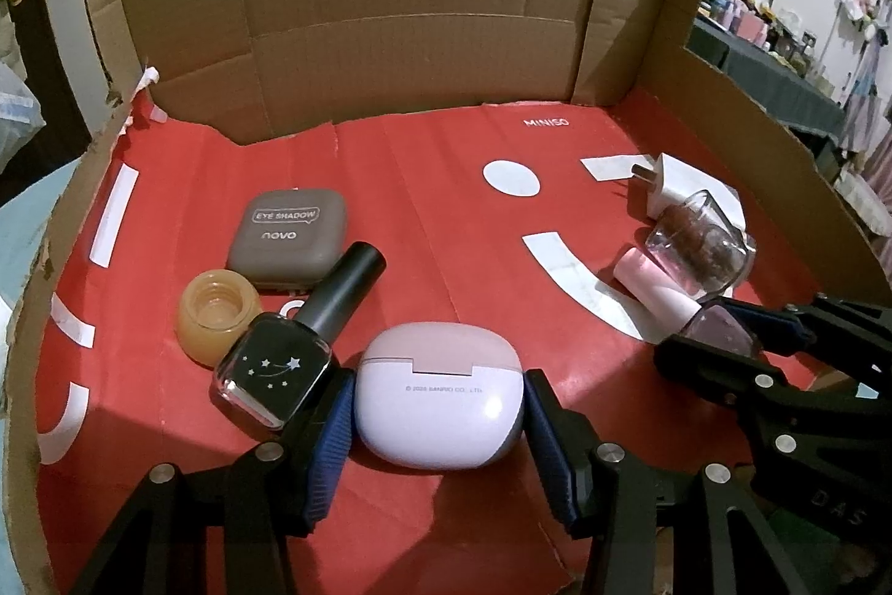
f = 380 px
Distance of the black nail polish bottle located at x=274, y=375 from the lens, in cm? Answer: ~10.7 cm
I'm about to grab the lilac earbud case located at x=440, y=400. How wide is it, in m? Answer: ~0.048 m
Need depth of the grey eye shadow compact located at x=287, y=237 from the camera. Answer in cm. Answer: ~14.3 cm
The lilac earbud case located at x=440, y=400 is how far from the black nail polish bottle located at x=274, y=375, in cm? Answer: ~5.2 cm
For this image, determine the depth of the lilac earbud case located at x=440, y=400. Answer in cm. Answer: ~9.8 cm
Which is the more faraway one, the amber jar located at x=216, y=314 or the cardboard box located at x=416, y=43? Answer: the cardboard box
